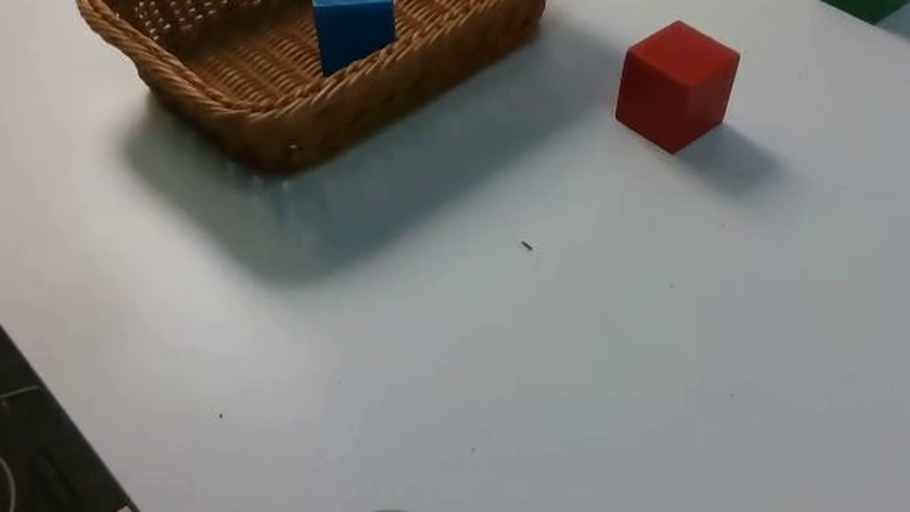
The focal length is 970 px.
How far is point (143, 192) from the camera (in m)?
0.580
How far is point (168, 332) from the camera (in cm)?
50.7
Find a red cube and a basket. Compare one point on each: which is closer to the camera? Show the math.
Red cube: pixel (680, 74), depth: about 57.6 cm
Basket: pixel (210, 10), depth: about 66.9 cm
Comparison: 57.6 < 66.9
Answer: red cube
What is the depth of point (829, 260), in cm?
54.3
